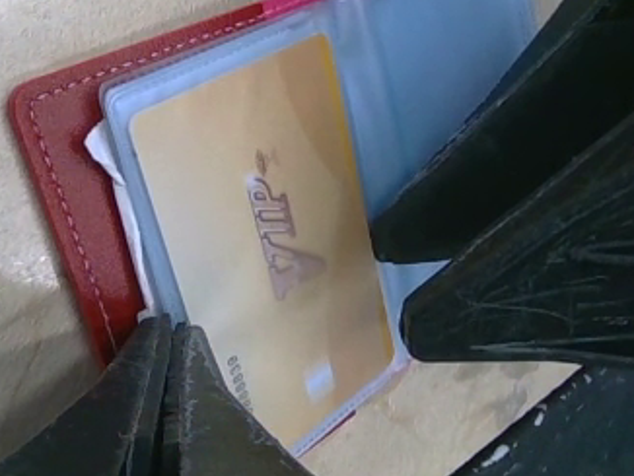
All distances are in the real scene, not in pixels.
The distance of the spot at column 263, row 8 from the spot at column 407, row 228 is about 6.1cm.
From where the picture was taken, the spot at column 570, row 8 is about 17.1cm away.
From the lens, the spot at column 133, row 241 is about 13.9cm away.
